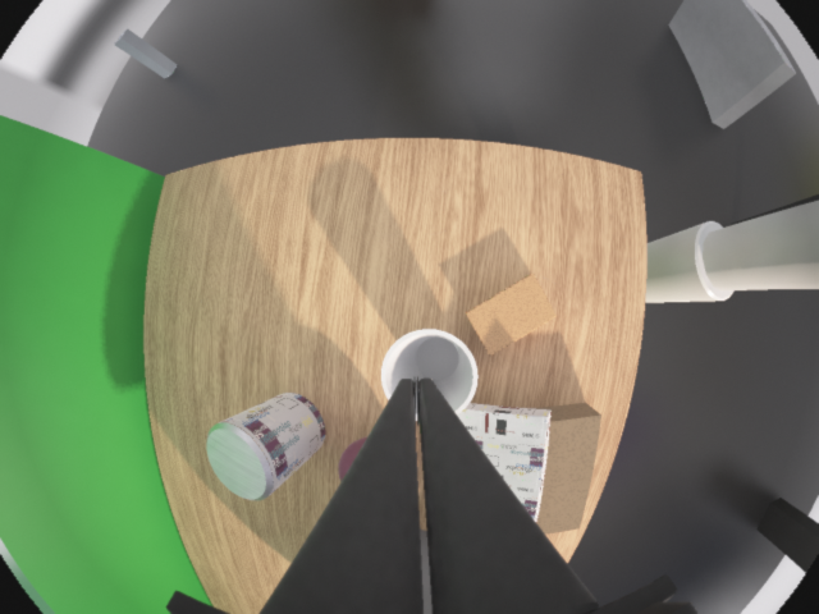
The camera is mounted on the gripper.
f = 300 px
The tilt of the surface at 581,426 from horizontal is 0 deg.
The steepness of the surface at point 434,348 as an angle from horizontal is 0 deg.
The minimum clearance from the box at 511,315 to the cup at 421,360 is 1.7 centimetres.
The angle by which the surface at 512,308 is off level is 0 deg.
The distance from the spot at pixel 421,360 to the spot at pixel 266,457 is 15.9 centimetres.
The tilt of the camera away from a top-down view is 10 deg.
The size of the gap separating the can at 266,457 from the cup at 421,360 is 10.3 centimetres.
